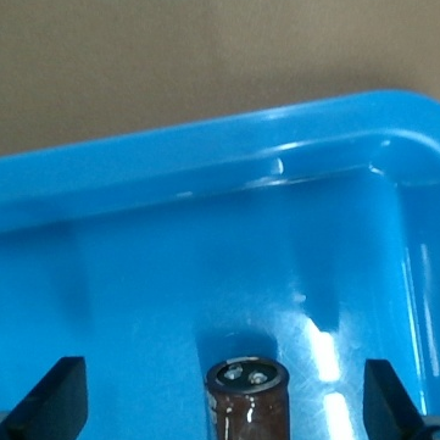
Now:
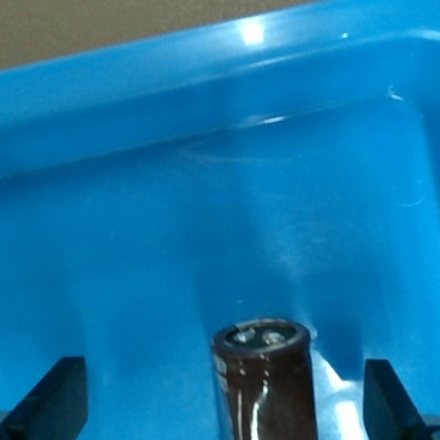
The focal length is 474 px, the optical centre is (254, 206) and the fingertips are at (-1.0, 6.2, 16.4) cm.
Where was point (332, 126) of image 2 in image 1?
[320, 194]
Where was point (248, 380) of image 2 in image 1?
[234, 415]
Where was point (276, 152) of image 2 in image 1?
[271, 213]
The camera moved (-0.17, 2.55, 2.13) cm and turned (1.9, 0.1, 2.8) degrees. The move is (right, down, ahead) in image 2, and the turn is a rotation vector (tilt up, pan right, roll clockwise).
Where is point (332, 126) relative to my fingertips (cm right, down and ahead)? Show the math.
Match in image 1: (320, 194)
Lens distortion: small
Corrected for the turn = (320, 194) rotated by (-1.9, -0.1, -2.8) degrees = (319, 207)
Shift in y = 207 − 126 = 81 px
Pixels from centre = 207 − 206 = 1 px
Depth = (focal length × move down − pixels from centre × move ahead) ÷ shift = (474 × 2.55 − 1 × 2.13) ÷ 81 = (1208.7 − 2.13) ÷ 81 = 1206.57 ÷ 81 = 14.9 cm
Right of the camera = (x − centre x) × depth ÷ focal length = (332 − 254) × 14.9 ÷ 474 = 2.5 cm
Down from the camera = (y − centre y) × depth ÷ focal length = (126 − 206) × 14.9 ÷ 474 = -2.5 cm
From the fingertips = (right, down, depth) − fingertips = (2.5, -2.5, 14.9) − (-1.0, 6.2, 16.4) = (3.5, -8.7, -1.5) cm
Between the fingers? no
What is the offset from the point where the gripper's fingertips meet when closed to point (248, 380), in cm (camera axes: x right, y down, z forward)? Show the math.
Match in image 1: (234, 415)
Lens distortion: small
Corrected for the turn = (234, 415) rotated by (-1.9, -0.1, -2.8) degrees = (244, 435)
Shift in y = 435 − 380 = 55 px
Pixels from centre = 435 − 206 = 229 px
Depth = (focal length × move down − pixels from centre × move ahead) ÷ shift = (474 × 2.55 − 229 × 2.13) ÷ 55 = (1208.7 − 487.77) ÷ 55 = 720.93 ÷ 55 = 13.1 cm
Right of the camera = (x − centre x) × depth ÷ focal length = (248 − 254) × 13.1 ÷ 474 = -0.2 cm
Down from the camera = (y − centre y) × depth ÷ focal length = (380 − 206) × 13.1 ÷ 474 = 4.8 cm
From the fingertips = (right, down, depth) − fingertips = (-0.2, 4.8, 13.1) − (-1.0, 6.2, 16.4) = (0.8, -1.4, -3.3) cm
Between the fingers? maybe
